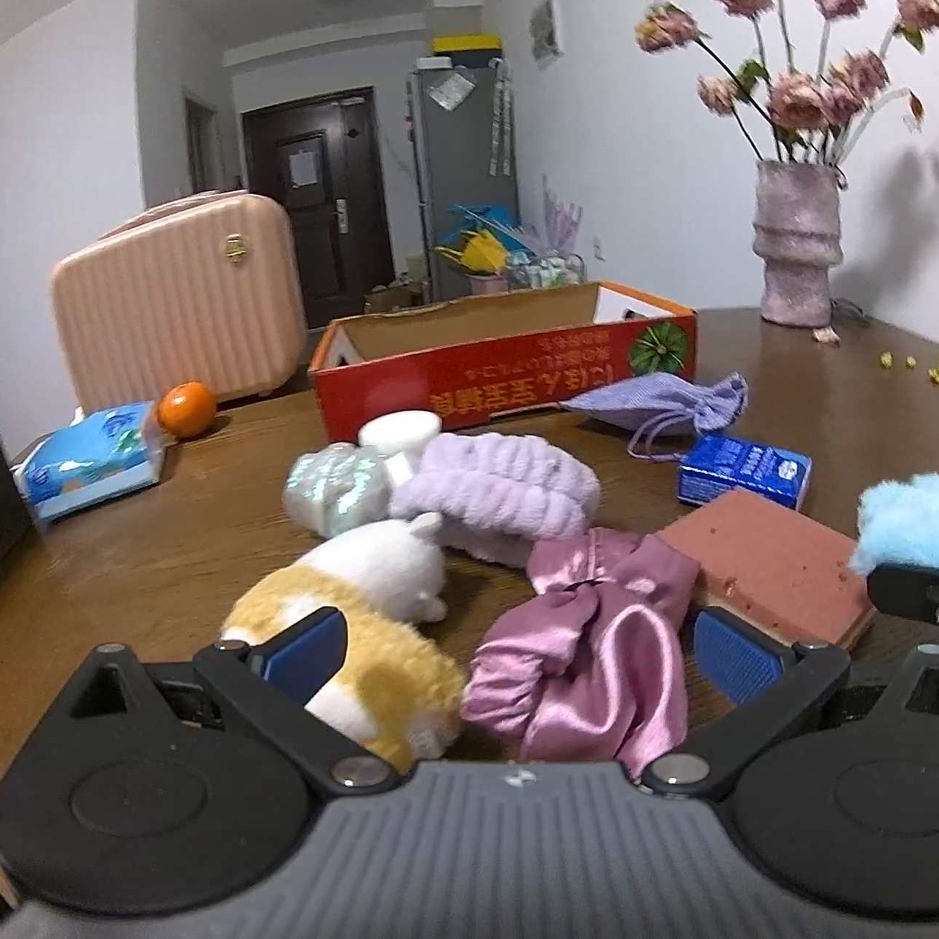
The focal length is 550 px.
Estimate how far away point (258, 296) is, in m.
0.52
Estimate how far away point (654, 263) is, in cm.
154.5
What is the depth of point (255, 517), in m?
0.34
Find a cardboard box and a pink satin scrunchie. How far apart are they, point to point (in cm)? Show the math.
Cardboard box: pixel (482, 358), depth ≈ 41.4 cm
Pink satin scrunchie: pixel (580, 672), depth ≈ 15.9 cm
Difference in the image plane ≈ 15.8 cm
Depth difference = 41.4 - 15.9 = 25.5 cm
Total distance = √(difference in the image plane² + depth difference²) = √(15.8² + 25.5²) = 30.0 cm
